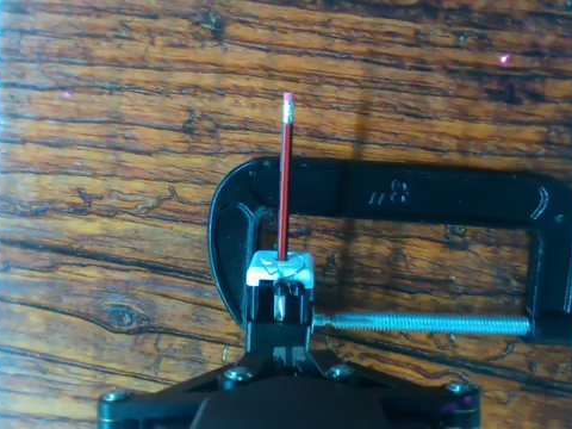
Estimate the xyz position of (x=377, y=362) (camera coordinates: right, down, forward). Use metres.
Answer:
(0.077, 0.125, 0.452)

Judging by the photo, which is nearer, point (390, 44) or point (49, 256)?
point (390, 44)

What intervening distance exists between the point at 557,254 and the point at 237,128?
26.9 cm

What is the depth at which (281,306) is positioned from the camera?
0.363 metres

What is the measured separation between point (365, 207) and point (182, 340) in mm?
188

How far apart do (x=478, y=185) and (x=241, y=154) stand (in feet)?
0.611

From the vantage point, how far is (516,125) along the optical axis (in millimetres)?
417

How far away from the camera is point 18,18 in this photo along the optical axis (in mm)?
419

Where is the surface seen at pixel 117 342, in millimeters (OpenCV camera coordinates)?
(-141, 107, 457)

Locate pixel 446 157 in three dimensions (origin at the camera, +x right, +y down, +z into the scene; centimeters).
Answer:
(12.7, -4.5, 42.3)

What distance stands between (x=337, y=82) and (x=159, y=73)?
0.139 meters

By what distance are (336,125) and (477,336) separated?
0.210 metres

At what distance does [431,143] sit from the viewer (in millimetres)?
421

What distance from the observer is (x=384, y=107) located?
0.419m

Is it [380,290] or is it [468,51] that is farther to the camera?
[380,290]

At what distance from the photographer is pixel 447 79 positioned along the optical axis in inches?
16.28

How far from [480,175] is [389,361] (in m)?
0.171

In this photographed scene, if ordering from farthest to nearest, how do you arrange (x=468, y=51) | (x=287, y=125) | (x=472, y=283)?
1. (x=472, y=283)
2. (x=468, y=51)
3. (x=287, y=125)

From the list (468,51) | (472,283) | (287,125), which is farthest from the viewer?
(472,283)

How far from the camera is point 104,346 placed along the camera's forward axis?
458 millimetres

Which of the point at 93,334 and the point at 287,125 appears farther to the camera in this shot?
the point at 93,334

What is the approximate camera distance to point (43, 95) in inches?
16.83

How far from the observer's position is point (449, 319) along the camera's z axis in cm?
43.5
